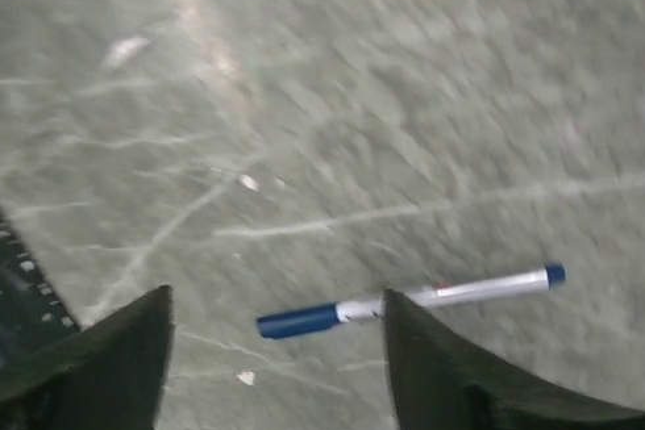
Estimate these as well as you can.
**If the blue marker cap near (320, 317) and the small blue cap near (554, 270) were accidentally swapped, on which side of the blue marker cap near (320, 317) would the small blue cap near (554, 270) then be, left or right?**
Left.

**For 'the gripper does not have the small blue cap near (554, 270) on its ___ side' to be inaccurate in the camera view, which word goes in the blank, left or right?**
Right.

